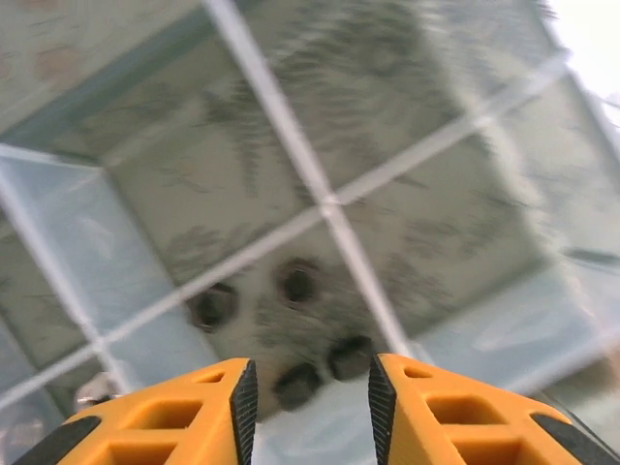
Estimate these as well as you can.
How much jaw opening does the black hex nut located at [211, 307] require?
0.020m.
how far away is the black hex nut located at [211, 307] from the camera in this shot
0.150m.
